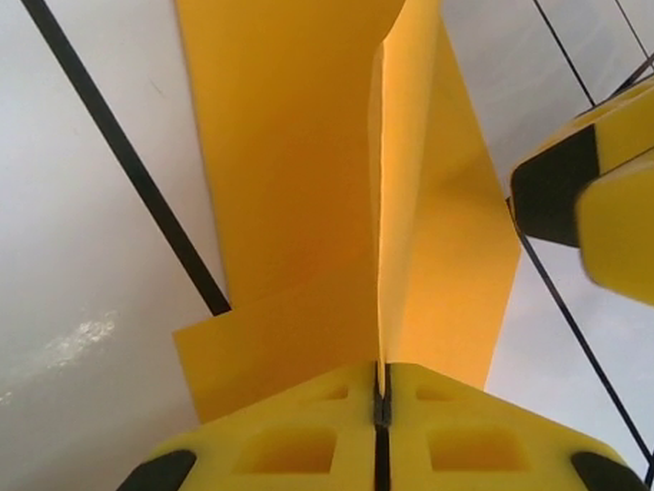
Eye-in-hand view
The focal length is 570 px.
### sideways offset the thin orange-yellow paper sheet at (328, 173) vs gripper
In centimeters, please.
Left: 1.3 cm

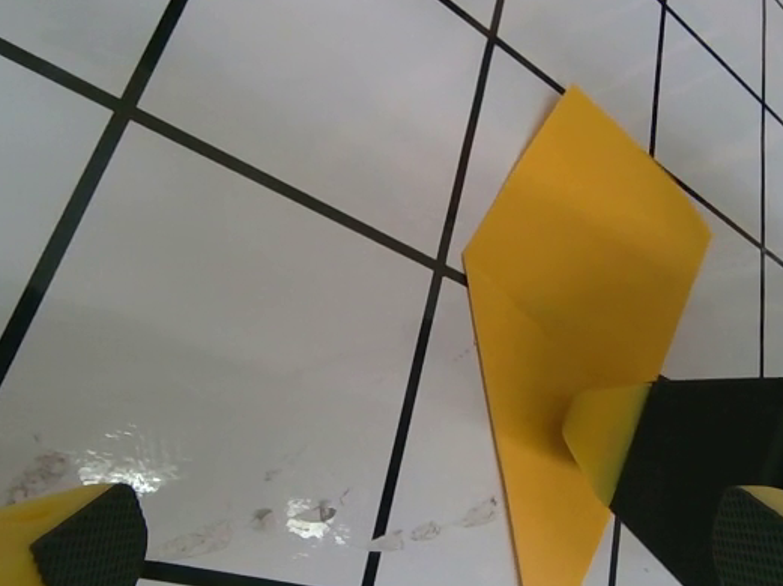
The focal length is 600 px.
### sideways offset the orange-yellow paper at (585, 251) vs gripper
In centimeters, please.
Right: 6.3 cm

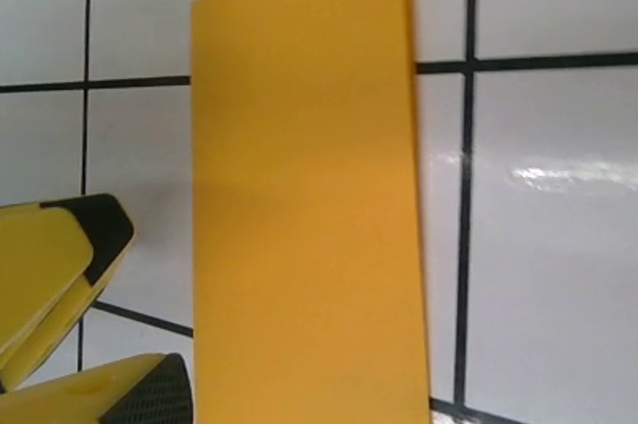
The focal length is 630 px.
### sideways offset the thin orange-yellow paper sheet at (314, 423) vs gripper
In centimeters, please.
Left: 3.4 cm

